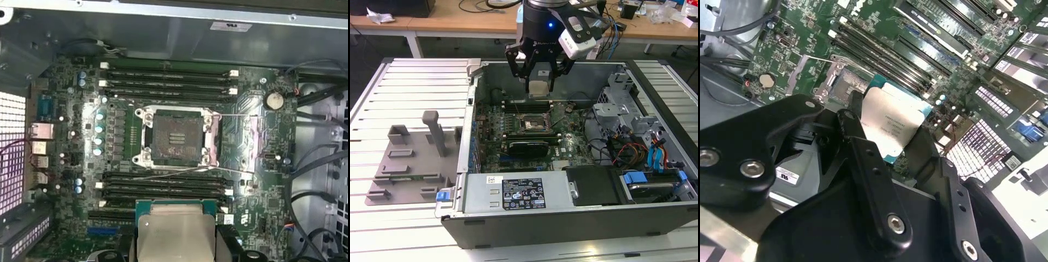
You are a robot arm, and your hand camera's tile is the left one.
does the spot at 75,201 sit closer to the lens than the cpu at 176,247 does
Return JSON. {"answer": false}
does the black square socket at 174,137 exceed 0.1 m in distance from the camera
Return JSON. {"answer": true}
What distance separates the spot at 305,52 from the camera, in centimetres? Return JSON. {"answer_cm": 26.4}
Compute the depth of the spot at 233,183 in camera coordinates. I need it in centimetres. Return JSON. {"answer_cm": 33.0}
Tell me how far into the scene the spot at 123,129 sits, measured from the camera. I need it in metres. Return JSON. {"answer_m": 0.319}
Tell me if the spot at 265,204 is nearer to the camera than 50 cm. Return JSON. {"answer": true}
